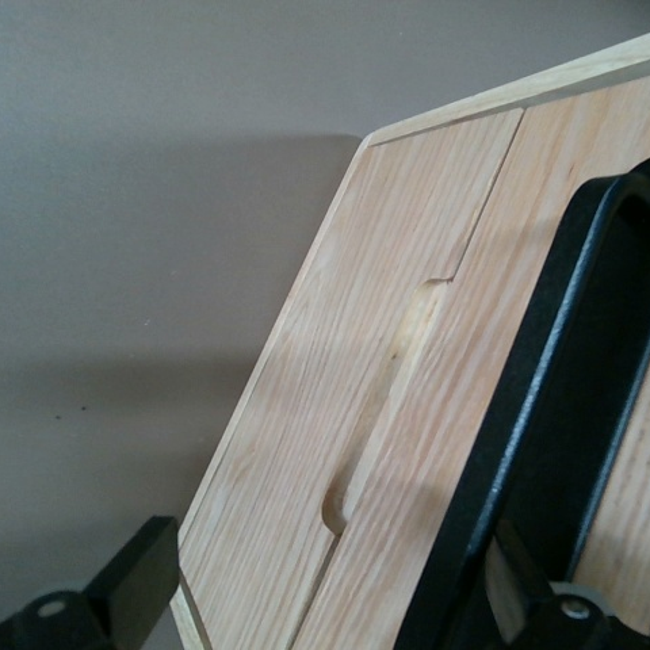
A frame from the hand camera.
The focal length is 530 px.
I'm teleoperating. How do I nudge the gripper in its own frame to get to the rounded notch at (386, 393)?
2.2 cm to the right, 1.1 cm up, 8.1 cm forward
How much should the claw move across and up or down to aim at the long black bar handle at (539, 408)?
5.6 cm to the right, 3.7 cm up
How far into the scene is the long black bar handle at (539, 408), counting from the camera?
13.5 cm
